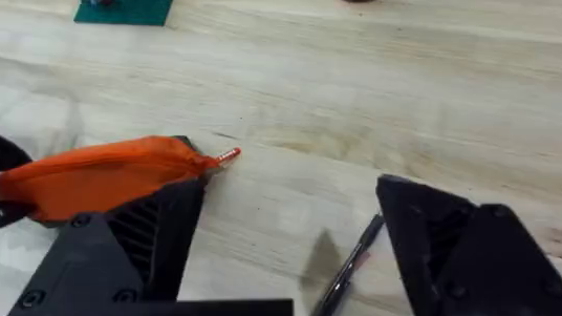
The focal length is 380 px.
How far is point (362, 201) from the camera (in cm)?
40.7
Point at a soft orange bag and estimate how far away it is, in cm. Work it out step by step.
Pixel: (88, 178)
Opposite edges: (2, 199), (204, 155)
Apparent size = √((204 − 2)² + (199 − 155)²) = 207 px
Real size ≈ 23.1 cm
Depth = focal length × real size / apparent size = 380 × 23.1 / 207 = 42.4 cm
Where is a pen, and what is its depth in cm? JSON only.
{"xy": [330, 299], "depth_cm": 37.6}
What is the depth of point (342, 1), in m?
0.495
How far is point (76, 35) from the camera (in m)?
0.589
